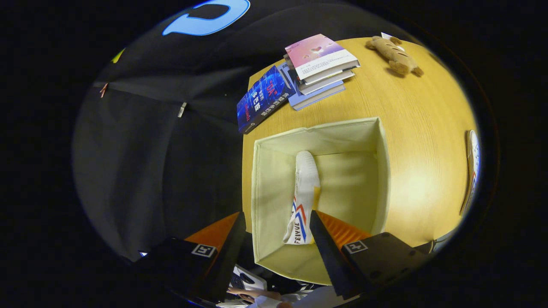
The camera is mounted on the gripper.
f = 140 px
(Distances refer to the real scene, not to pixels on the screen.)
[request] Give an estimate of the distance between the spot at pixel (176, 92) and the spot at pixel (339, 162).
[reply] 100.8 cm
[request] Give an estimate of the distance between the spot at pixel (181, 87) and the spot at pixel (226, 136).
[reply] 52.7 cm
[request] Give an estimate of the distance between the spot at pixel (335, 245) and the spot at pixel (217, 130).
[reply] 98.4 cm
